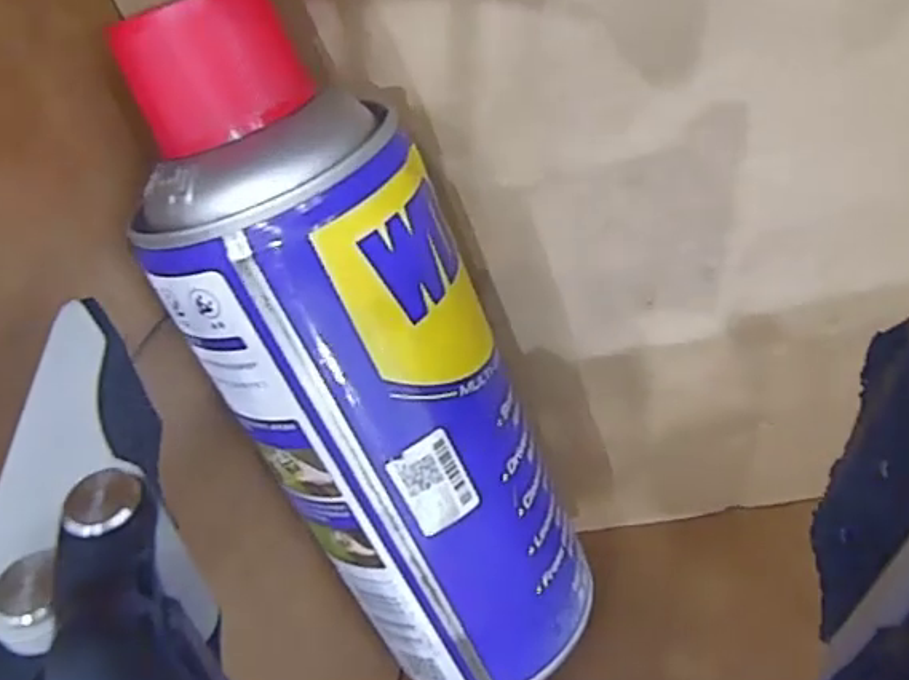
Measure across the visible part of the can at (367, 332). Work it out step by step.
Physical size ~ 5.9 cm
Endpoints: (230, 410), (468, 276)
Size in the image = sqrt((468 - 230)**2 + (410 - 276)**2) = 273 px
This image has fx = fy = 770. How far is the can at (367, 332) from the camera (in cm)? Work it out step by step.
Distance from the camera = focal length * physical size / size in the image = 770 * 5.9 / 273 = 16.6 cm
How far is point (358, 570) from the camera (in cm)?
19.0
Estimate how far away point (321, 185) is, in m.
0.145
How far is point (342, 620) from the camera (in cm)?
21.1
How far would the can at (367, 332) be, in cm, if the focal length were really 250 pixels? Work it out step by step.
Distance from the camera = focal length * physical size / size in the image = 250 * 5.9 / 273 = 5.4 cm
